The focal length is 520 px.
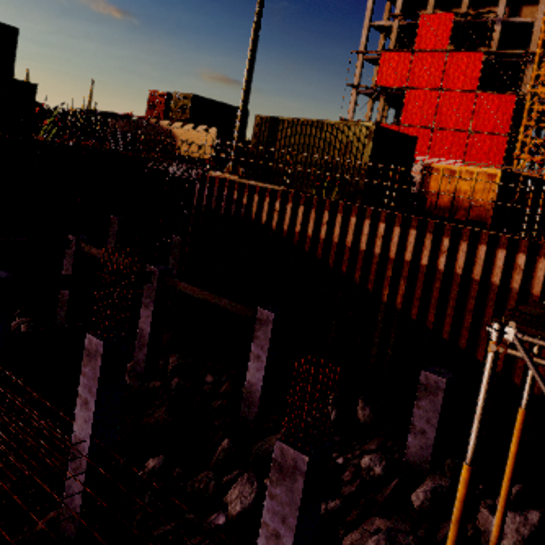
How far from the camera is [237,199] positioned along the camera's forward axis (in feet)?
60.7

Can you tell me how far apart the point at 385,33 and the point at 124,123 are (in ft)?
119

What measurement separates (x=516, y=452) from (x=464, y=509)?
150 cm

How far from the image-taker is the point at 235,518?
1193 centimetres

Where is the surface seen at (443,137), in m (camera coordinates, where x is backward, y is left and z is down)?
(-51.53, -17.81, -14.08)

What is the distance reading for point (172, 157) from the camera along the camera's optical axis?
1430 inches

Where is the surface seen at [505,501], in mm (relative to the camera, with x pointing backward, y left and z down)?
(-5004, -2252, 2179)

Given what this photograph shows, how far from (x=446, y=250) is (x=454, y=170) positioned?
123 inches

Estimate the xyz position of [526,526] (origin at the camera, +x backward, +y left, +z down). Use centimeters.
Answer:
(-936, -459, 452)

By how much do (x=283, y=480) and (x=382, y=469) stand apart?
5284 mm

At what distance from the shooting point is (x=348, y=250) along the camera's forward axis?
51.0 ft

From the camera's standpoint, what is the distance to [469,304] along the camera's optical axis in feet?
43.5

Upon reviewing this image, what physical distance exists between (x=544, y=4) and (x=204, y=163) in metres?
37.4

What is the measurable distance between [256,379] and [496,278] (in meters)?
6.99

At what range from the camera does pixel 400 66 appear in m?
54.2

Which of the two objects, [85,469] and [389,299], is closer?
[85,469]

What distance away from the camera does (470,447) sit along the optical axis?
3.70 m

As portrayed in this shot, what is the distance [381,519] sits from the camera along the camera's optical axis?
36.9 ft

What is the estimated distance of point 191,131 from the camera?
37.5 metres
